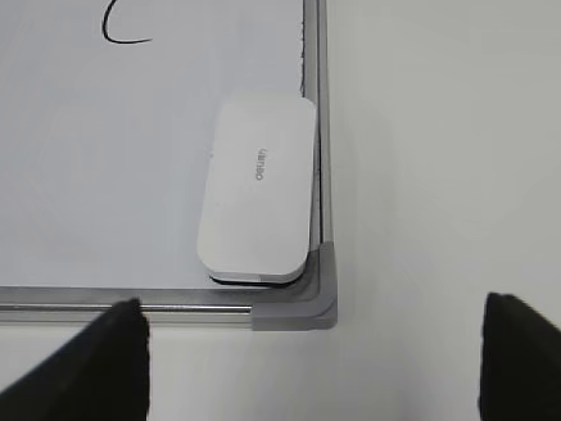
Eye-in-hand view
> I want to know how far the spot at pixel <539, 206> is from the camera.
0.391 m.
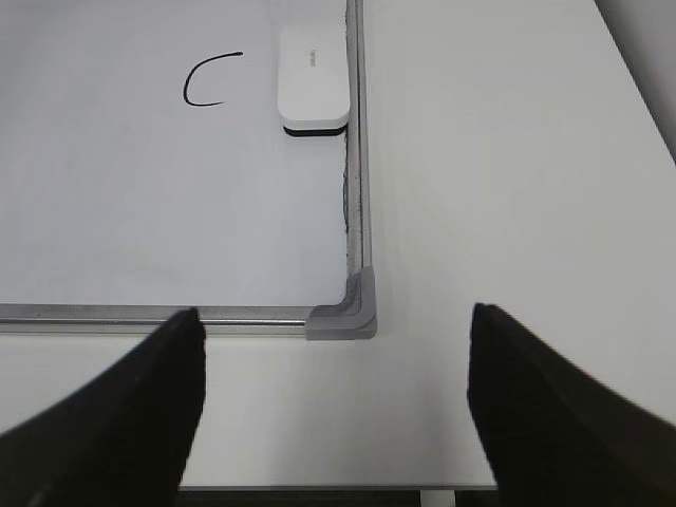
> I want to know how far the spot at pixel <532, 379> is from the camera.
0.089 m.
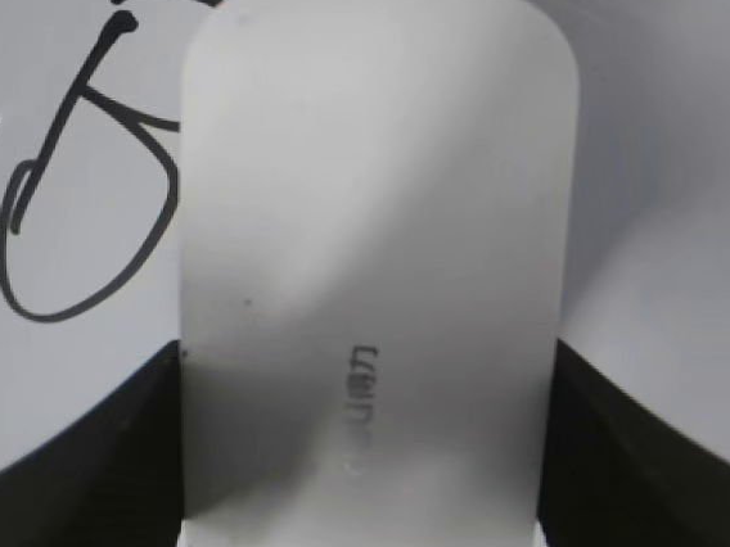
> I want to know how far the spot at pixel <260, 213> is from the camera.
0.098 m.
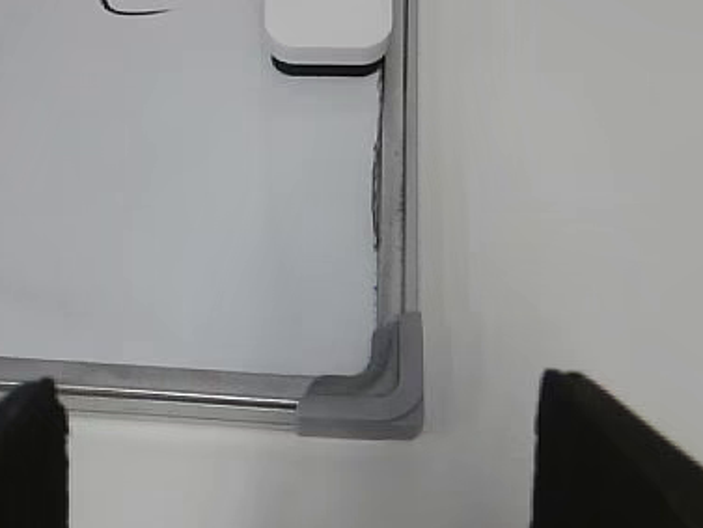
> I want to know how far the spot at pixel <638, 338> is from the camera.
0.375 m.
